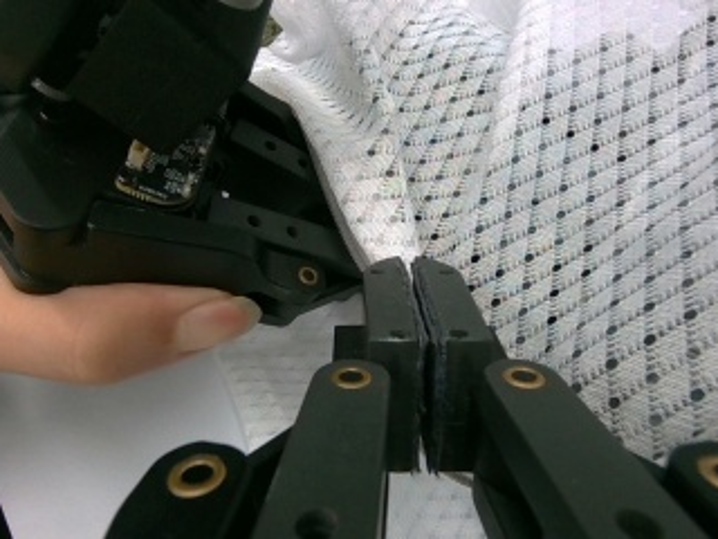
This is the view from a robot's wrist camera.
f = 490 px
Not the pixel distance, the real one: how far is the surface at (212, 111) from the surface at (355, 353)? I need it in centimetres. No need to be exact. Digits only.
6
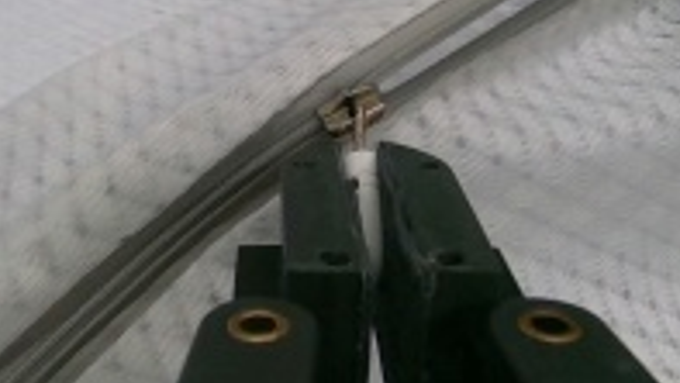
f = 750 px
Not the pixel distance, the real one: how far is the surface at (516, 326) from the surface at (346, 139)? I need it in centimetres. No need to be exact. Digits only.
5
